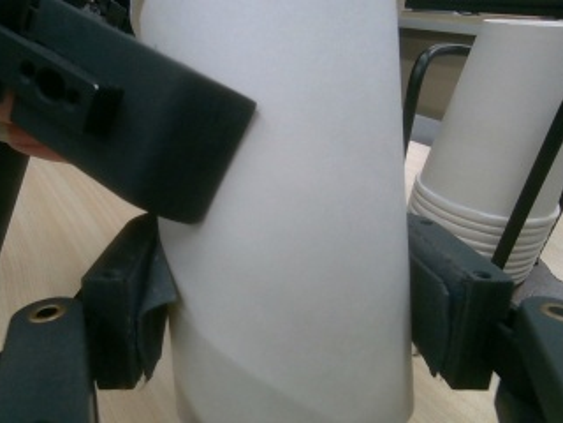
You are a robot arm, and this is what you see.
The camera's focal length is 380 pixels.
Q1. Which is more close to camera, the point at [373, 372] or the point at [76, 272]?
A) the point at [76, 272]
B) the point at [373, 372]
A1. B

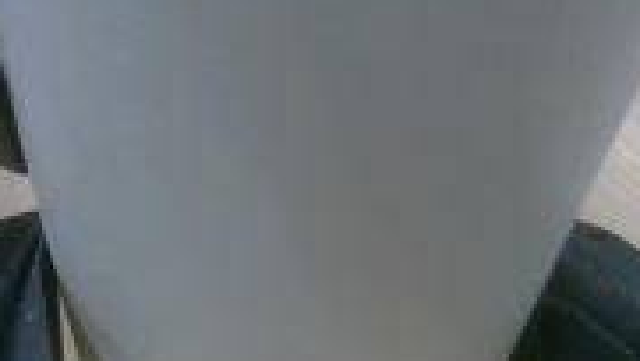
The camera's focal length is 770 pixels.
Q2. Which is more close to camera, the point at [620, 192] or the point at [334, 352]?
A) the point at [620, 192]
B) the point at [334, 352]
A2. B

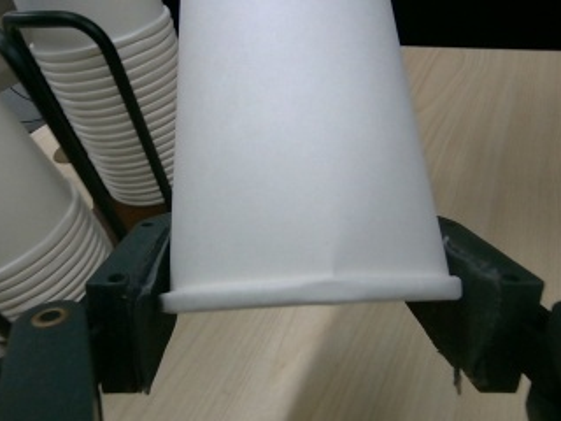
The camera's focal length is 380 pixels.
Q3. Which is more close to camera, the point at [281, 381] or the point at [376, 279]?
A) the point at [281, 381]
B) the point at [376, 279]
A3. B

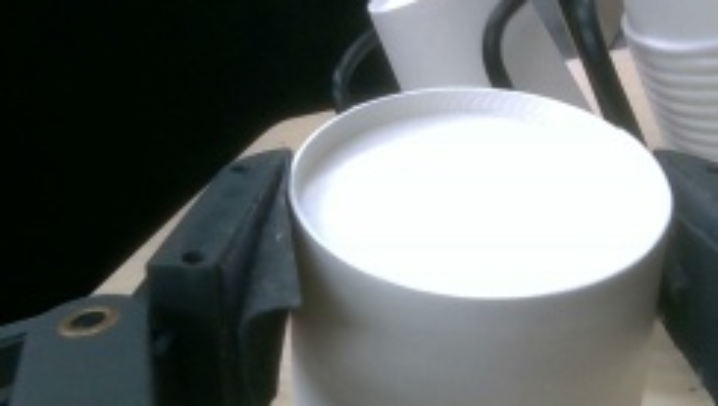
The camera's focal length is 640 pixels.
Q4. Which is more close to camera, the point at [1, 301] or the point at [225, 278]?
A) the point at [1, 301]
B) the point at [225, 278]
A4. B

